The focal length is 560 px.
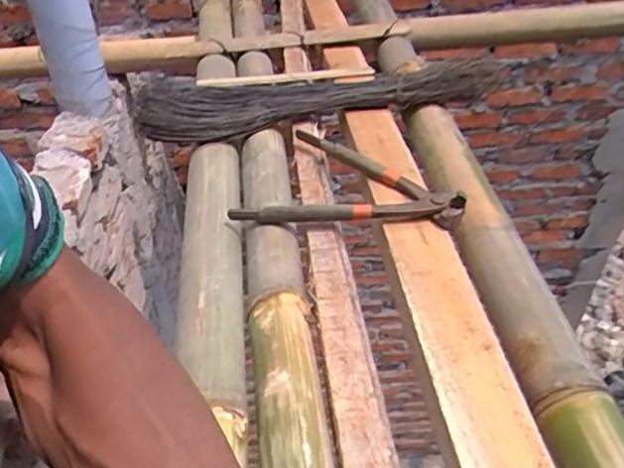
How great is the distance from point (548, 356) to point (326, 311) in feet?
0.555

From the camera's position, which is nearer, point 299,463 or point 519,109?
point 299,463

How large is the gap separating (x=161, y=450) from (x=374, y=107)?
21.12 inches

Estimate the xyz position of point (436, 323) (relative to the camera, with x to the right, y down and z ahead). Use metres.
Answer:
(0.096, 0.069, 0.432)

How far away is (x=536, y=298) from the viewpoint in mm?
453

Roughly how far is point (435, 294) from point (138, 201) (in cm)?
82.3

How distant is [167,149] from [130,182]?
394mm

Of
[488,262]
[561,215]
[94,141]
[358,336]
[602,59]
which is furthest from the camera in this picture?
[561,215]

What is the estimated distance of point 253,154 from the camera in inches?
25.13

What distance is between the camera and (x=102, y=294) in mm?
300

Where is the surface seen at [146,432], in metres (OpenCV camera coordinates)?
(-0.076, 0.091, 0.259)

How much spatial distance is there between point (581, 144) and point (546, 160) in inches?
4.07

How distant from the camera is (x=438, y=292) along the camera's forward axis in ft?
1.493

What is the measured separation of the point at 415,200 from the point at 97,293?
0.321 m

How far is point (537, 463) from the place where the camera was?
13.66 inches

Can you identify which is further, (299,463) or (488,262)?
(488,262)

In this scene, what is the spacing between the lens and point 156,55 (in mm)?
1082

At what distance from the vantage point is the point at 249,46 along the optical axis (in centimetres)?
88.3

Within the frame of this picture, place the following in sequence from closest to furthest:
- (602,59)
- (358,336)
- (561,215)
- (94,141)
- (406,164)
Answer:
(358,336), (406,164), (94,141), (602,59), (561,215)

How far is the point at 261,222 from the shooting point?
541 mm

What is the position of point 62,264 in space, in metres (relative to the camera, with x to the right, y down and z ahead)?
(-0.129, 0.016, 0.292)

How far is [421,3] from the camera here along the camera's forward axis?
126.6 centimetres

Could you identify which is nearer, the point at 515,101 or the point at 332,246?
the point at 332,246
